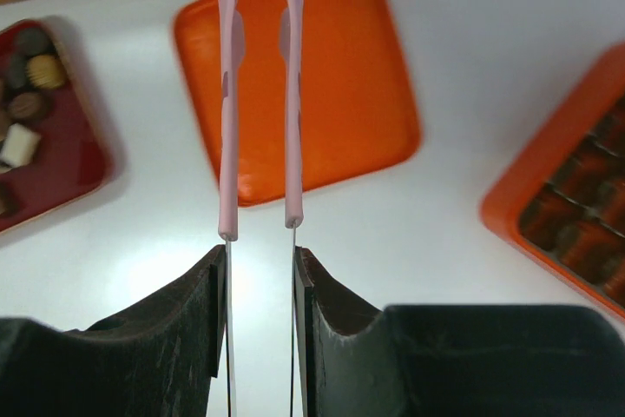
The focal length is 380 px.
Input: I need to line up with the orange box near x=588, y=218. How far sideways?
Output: Something like 241 millimetres right.
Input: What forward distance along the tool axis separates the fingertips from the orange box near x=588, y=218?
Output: Approximately 94 millimetres.
